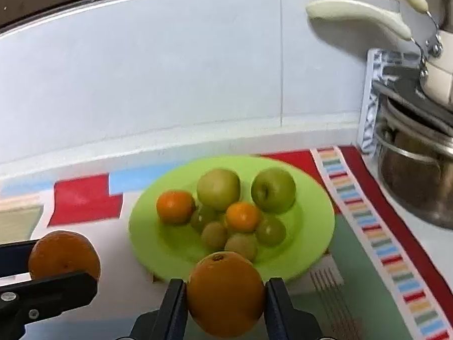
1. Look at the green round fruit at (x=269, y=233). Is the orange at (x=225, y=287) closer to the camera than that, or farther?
closer
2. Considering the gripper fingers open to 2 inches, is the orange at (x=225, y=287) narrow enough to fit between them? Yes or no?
Yes
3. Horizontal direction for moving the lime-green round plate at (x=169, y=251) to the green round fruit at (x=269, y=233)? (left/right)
right
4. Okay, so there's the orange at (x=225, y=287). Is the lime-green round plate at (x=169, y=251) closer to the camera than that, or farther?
farther
